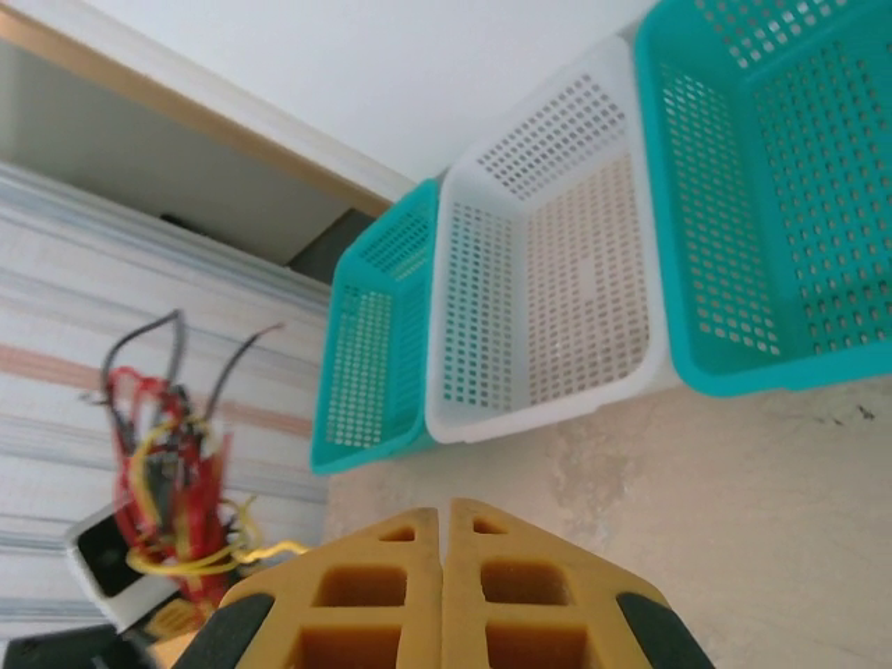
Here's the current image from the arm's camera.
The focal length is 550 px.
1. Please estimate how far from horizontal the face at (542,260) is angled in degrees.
0 deg
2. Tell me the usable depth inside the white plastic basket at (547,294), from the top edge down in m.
0.10 m
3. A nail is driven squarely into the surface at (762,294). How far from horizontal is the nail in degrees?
15 deg
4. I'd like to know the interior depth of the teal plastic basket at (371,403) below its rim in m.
0.10 m
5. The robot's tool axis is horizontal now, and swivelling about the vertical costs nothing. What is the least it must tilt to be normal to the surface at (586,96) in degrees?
15 deg
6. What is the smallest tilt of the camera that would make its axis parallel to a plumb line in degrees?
57 deg
